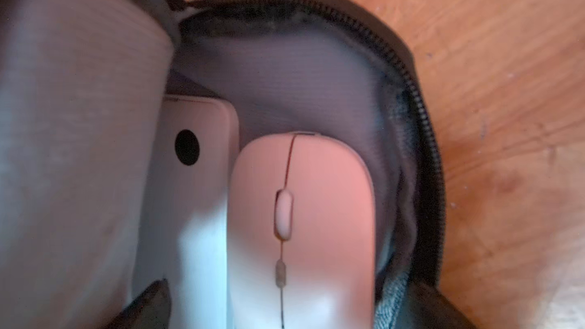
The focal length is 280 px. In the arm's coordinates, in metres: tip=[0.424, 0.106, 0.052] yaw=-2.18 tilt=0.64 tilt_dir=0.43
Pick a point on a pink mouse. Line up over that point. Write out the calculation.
Pink mouse: pixel (300, 222)
Where the gripper would land: (309, 281)
Error right in the image ≈ -0.006 m
Error up in the image ≈ 0.019 m
Image right, in the arm's axes = (cos(yaw), sin(yaw)) = (cos(-2.18), sin(-2.18)) = (-0.572, -0.820)
Image up, in the arm's axes = (-sin(yaw), cos(yaw)) = (0.820, -0.572)
Move = error right × image right + error up × image up = -0.006 × (-0.572, -0.820) + 0.019 × (0.820, -0.572) = (0.019, -0.006) m
New position = tip + move = (0.424, 0.106) + (0.019, -0.006) = (0.443, 0.100) m
Length of the move = √(0.019² + (-0.006)²) = 0.01992 m
Already lined up (within 0.02 m)? 0.01992 < 0.02, so yes
